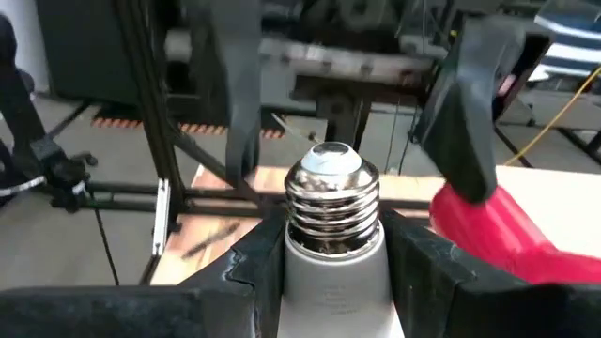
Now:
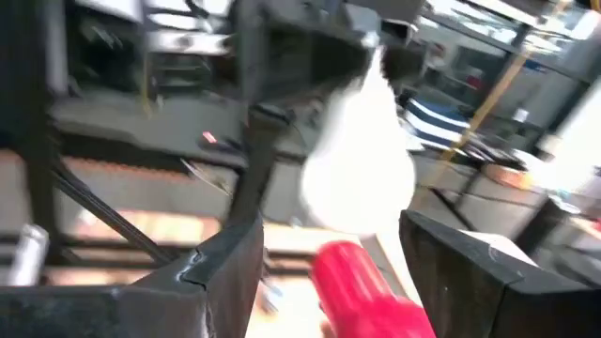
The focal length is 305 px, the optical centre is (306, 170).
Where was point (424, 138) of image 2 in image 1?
[552, 64]
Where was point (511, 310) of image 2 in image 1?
on the gripper
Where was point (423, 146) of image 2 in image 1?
[548, 75]
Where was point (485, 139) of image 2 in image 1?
out of view
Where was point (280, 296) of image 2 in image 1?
hidden
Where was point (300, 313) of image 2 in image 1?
hidden
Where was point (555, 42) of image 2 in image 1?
out of view
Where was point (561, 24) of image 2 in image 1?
out of view
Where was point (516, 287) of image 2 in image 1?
on the gripper
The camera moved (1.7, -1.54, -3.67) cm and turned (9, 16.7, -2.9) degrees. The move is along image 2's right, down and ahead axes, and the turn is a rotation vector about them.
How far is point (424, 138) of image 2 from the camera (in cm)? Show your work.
Same point in image 1: (552, 64)
Lens distortion: small
Without the rotation = (552, 64) rotated by (-9, -16.7, 2.9) degrees = (428, 136)
Shift in x = 428 - 424 = 4 px, too small to triangulate
Depth by eye ≈ 241.3 cm
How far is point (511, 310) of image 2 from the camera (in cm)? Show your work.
Same point in image 1: it moves with the camera, so can't triangulate
Depth by eye ≈ 5.6 cm
